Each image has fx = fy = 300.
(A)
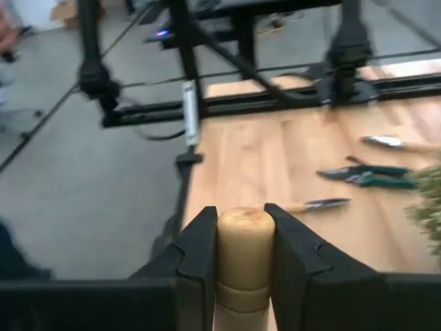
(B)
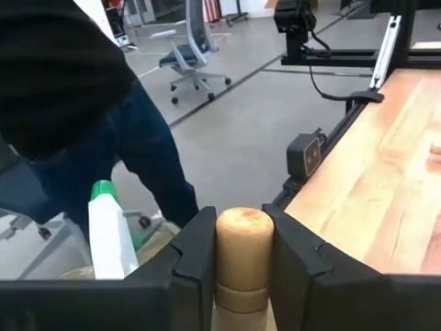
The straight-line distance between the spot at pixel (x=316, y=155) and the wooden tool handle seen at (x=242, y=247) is 0.4 m.
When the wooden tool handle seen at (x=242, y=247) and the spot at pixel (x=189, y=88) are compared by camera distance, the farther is the spot at pixel (x=189, y=88).
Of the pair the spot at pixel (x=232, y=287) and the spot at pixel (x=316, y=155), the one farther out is the spot at pixel (x=316, y=155).
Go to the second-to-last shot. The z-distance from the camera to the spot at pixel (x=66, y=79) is 3.5 m.
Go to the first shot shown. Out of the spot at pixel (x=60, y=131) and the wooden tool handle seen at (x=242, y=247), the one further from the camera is the spot at pixel (x=60, y=131).
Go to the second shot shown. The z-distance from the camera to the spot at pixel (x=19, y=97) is 0.5 m.
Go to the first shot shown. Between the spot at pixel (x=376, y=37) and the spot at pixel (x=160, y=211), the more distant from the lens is the spot at pixel (x=376, y=37).
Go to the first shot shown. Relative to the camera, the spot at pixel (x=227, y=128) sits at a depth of 0.7 m.
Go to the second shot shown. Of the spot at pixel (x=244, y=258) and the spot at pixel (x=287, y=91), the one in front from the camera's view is the spot at pixel (x=244, y=258).
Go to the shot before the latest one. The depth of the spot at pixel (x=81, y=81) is 0.7 m.
